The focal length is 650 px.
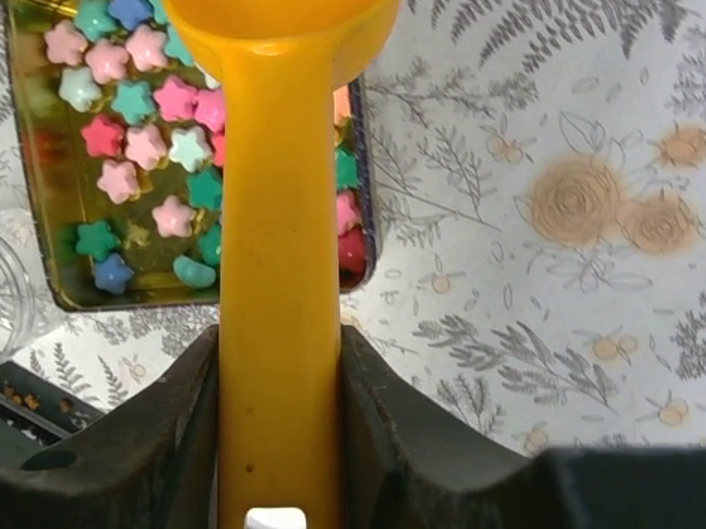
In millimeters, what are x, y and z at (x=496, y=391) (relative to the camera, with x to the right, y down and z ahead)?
(76, 69, 361)

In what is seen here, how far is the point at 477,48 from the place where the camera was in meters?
0.33

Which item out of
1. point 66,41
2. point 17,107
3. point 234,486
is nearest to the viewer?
point 234,486

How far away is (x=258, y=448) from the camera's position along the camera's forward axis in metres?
0.11

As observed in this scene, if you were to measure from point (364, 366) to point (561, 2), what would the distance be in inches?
10.63

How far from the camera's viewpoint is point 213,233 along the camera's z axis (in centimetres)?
34.7

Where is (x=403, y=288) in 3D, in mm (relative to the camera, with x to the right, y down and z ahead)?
(26, 13, 356)

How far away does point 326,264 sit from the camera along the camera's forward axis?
118mm

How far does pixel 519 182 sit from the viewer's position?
338mm

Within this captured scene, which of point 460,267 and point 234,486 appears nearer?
point 234,486

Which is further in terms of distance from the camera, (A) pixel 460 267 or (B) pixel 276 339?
(A) pixel 460 267

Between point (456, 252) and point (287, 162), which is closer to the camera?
point (287, 162)

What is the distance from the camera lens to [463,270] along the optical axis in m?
0.35

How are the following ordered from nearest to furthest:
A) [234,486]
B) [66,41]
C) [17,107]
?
[234,486] → [17,107] → [66,41]

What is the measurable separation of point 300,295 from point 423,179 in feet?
0.79

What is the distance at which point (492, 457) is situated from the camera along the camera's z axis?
7.6 cm

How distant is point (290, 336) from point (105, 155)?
0.28 m

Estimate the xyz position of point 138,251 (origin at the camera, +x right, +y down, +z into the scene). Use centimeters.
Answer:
(-12.5, -0.8, 36.5)

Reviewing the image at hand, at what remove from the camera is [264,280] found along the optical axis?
0.373 ft

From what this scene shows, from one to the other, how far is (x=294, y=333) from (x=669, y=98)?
27.9 centimetres

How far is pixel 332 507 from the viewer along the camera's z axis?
0.11m

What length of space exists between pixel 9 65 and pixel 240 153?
0.829ft

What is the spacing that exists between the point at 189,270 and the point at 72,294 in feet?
0.22
